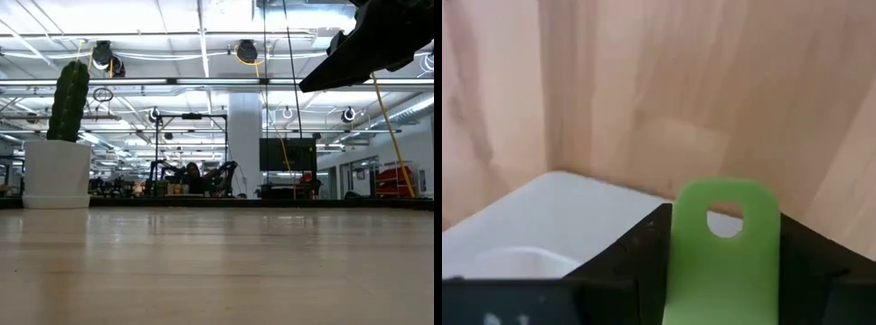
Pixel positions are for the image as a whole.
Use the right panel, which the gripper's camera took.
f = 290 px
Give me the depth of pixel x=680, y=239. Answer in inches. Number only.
3.3
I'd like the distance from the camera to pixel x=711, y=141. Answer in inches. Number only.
5.6
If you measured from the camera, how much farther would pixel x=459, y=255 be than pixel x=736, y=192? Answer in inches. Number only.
1.4
